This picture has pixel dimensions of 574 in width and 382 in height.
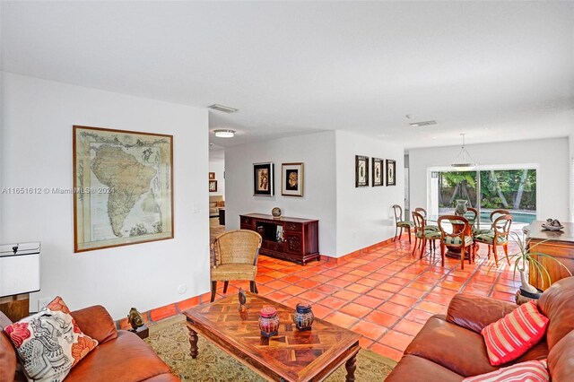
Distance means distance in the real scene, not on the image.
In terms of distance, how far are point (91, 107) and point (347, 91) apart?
8.02 feet

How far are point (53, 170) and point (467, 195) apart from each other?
27.5ft

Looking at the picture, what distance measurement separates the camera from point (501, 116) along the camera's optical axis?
404 cm

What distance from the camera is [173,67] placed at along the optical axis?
2.29 m

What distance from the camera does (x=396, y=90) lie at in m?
2.88

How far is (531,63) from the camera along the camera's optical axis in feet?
7.44

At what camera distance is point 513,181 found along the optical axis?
6883 mm

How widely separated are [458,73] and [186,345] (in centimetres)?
331

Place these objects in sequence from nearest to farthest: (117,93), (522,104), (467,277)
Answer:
1. (117,93)
2. (522,104)
3. (467,277)

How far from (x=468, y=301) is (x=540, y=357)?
2.05 ft

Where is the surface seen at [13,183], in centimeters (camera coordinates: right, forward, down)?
(-219, 237, -6)

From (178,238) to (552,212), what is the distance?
7.50 metres

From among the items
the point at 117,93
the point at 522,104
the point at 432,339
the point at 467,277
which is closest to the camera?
the point at 432,339

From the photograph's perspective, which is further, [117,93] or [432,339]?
[117,93]

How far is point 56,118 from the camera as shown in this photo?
257 centimetres

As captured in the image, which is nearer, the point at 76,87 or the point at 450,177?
the point at 76,87

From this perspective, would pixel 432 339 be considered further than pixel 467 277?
No

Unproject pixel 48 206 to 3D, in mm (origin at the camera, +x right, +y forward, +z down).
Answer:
(-2056, 2541, 136)

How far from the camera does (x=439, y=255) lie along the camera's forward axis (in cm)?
573

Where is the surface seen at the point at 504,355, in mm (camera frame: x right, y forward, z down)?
(1162, 1572, 879)

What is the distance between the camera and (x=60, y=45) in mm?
1904

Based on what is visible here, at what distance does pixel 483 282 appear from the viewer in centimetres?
414

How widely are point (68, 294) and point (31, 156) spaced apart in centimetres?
124
